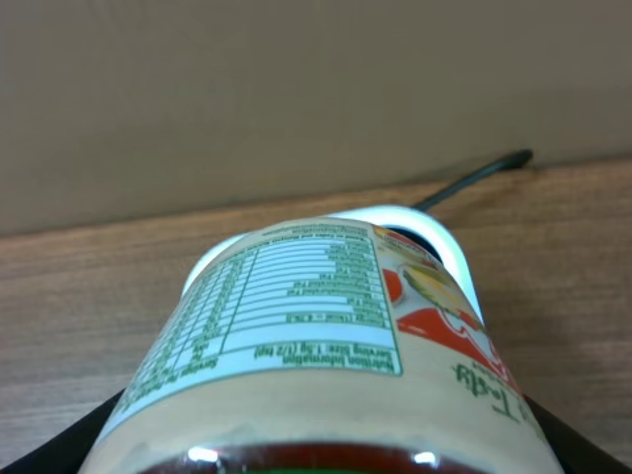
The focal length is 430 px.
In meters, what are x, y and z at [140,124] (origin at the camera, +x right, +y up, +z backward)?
(-0.088, 0.056, -0.215)

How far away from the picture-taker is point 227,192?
0.860ft

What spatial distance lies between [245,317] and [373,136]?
17.8cm

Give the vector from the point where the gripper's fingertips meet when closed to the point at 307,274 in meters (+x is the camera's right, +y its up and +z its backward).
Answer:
(-0.003, 0.028, 0.021)

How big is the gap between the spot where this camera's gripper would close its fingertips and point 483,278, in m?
0.154

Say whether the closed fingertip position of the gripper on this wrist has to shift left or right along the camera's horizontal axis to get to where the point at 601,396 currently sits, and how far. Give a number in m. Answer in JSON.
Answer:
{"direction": "right", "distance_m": 0.123}

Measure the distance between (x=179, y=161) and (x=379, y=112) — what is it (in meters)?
0.112

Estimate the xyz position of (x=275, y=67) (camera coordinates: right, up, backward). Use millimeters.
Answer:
(-18, 75, -190)

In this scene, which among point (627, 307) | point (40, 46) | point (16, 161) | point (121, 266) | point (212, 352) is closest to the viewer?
point (212, 352)

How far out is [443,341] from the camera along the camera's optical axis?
65 mm

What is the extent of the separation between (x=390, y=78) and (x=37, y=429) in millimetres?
245

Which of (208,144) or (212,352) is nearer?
(212,352)

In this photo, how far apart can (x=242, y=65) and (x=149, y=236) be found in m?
0.136

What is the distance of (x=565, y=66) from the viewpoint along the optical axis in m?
0.192

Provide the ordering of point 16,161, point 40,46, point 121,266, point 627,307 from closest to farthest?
point 40,46 → point 627,307 → point 16,161 → point 121,266

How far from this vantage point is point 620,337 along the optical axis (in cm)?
19.5

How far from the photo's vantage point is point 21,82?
0.191 metres

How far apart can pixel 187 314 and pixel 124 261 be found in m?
0.212

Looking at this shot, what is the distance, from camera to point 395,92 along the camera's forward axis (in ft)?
0.665

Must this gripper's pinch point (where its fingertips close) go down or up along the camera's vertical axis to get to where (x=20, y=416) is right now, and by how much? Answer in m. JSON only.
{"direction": "down", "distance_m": 0.058}

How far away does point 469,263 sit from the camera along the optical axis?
0.228 metres

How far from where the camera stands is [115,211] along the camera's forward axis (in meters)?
0.274

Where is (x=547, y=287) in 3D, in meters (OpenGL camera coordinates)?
(0.117, -0.026, -0.214)

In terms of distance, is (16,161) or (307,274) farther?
(16,161)

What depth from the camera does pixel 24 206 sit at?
265 mm

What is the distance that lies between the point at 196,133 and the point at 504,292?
17.8cm

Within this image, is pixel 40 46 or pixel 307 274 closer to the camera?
pixel 307 274
